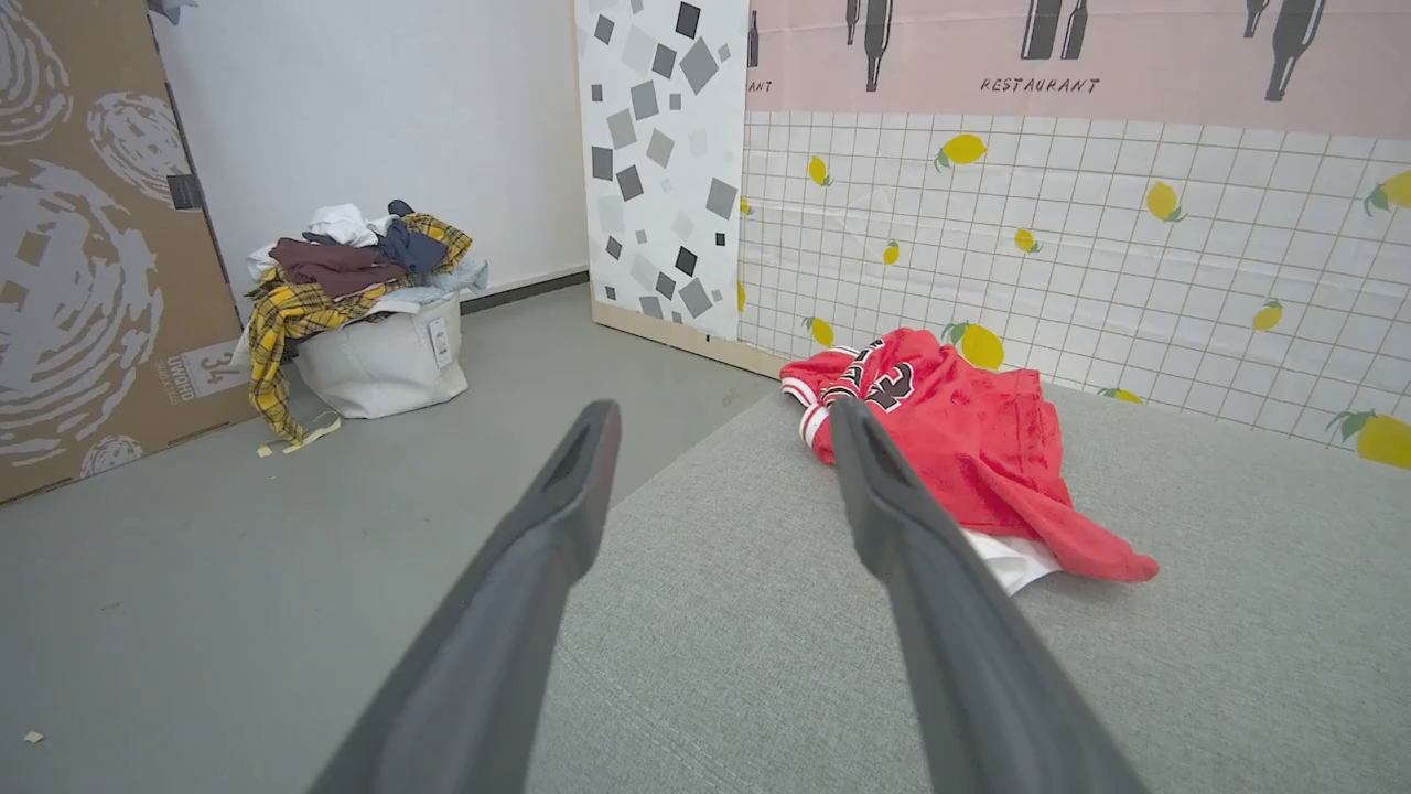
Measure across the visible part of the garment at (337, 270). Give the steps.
True size ≈ 10.8 cm
Endpoints: (334, 299), (340, 245)
Size in the image = √((340 − 334)² + (299 − 245)²) = 54 px
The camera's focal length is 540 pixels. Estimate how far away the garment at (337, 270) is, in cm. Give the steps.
Depth = focal length × true size / size in the image = 540 × 10.8 / 54 = 108.0 cm
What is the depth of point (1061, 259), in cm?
90.4
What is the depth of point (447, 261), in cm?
121.1
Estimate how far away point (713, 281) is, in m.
1.37
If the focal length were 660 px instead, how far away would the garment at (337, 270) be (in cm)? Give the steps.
Depth = focal length × true size / size in the image = 660 × 10.8 / 54 = 132.0 cm
